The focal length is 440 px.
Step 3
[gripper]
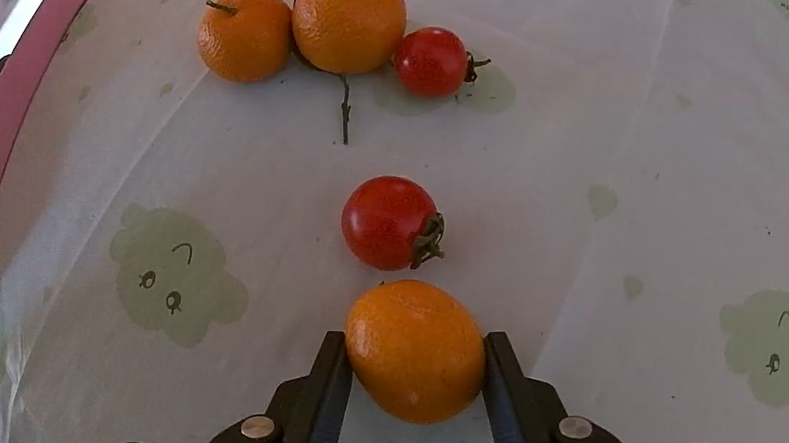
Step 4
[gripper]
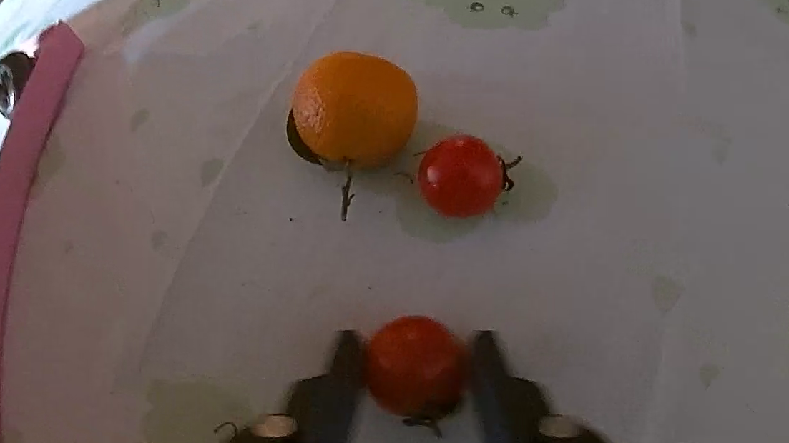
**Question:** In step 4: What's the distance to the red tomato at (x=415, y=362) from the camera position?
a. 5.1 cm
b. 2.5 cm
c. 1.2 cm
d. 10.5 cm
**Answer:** d

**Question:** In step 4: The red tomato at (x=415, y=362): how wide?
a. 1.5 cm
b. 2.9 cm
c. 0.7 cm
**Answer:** b

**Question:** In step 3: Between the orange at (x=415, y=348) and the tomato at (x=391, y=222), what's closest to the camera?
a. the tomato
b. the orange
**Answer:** b

